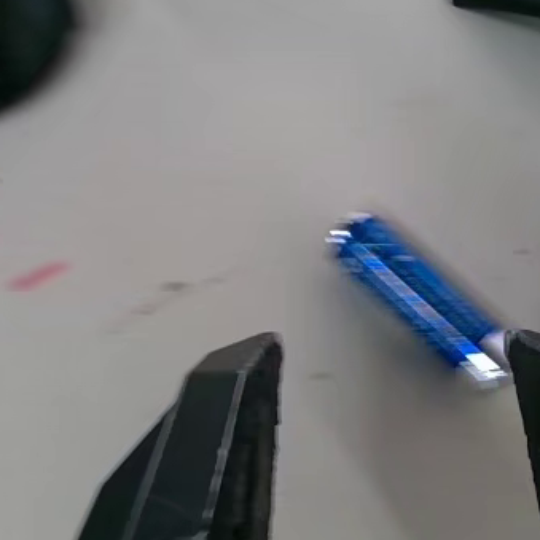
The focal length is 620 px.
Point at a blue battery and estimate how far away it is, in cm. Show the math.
Pixel: (357, 257)
Edges: (330, 236), (498, 385)
Span in the image = √((498 − 330)² + (385 − 236)²) = 225 px
Real span ≈ 4.6 cm
Depth = focal length × real span ÷ span in the image = 620 × 4.6 ÷ 225 = 12.7 cm
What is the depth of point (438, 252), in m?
0.142
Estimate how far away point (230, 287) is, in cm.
13.9
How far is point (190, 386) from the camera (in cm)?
7.1
